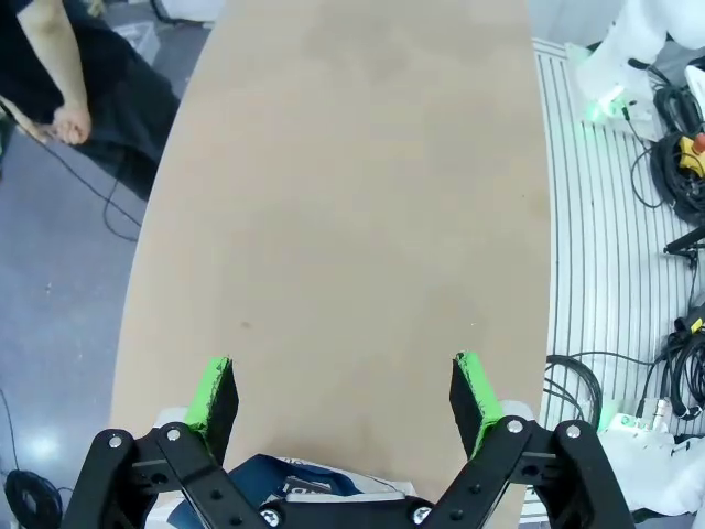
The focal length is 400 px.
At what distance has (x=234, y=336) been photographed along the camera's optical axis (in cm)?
50.8

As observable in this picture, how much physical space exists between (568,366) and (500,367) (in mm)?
249

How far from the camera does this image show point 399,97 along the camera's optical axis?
581mm

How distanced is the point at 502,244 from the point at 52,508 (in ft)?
7.187

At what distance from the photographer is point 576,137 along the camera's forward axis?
738 mm

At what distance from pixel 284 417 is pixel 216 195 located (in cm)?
32.3

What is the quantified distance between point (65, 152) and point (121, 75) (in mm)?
1286

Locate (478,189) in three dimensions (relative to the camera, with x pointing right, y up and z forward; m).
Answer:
(0.183, 0.116, 0.549)

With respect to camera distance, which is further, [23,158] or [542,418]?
[23,158]

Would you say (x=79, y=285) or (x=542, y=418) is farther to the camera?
(x=79, y=285)

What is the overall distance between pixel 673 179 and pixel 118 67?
4.321 feet

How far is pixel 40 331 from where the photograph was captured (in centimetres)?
145.3

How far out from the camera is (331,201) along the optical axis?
0.545 m

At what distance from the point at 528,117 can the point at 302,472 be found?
60.2 cm

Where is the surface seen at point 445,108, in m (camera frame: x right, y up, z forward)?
(0.146, 0.251, 0.577)

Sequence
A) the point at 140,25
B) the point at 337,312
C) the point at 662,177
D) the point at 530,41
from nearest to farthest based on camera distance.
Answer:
the point at 337,312, the point at 530,41, the point at 662,177, the point at 140,25

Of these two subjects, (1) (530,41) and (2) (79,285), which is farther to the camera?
(2) (79,285)

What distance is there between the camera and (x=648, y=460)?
1.413 feet

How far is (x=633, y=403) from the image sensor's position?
61.8cm

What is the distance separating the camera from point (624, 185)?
0.719 metres

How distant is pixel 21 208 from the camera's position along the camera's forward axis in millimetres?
1570

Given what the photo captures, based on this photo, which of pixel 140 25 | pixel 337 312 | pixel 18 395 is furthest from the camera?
pixel 140 25

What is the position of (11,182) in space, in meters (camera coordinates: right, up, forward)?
(-1.905, 0.489, 1.601)
